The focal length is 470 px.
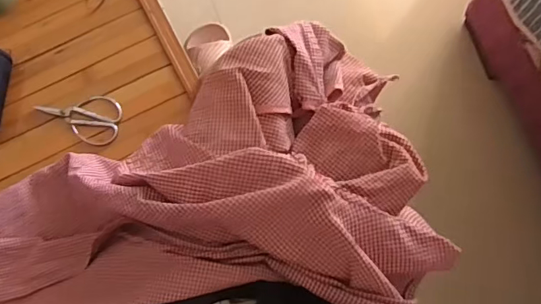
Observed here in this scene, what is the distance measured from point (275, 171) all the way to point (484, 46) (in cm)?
76.8

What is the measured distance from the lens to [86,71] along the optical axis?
0.668m

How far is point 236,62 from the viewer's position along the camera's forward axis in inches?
20.54

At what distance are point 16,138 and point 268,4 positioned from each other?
0.677 metres

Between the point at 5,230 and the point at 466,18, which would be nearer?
the point at 5,230

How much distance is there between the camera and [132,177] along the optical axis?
47.4cm

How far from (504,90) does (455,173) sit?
0.204 meters

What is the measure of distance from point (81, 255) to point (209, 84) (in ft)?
0.841

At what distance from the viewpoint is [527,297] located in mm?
1081

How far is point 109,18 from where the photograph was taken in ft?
2.249

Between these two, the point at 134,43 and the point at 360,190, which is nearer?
the point at 360,190

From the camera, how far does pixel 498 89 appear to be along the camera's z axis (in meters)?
1.094

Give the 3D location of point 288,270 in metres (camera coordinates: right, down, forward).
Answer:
(0.016, 0.120, 0.480)

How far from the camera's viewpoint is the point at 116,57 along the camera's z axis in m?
0.677

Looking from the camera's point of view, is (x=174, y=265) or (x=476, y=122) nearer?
(x=174, y=265)

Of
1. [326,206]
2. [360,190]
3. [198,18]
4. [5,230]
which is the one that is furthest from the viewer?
[198,18]

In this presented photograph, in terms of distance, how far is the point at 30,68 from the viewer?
0.647m

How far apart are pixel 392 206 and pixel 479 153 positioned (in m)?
0.709

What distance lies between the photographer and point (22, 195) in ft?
1.945

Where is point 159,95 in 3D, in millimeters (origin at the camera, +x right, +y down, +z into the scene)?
(-160, -80, 665)

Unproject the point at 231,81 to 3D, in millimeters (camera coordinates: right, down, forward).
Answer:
(-45, -75, 519)

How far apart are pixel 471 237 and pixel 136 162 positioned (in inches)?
35.28

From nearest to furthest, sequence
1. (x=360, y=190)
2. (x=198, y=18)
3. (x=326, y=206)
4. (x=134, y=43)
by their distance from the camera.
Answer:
(x=326, y=206) < (x=360, y=190) < (x=134, y=43) < (x=198, y=18)
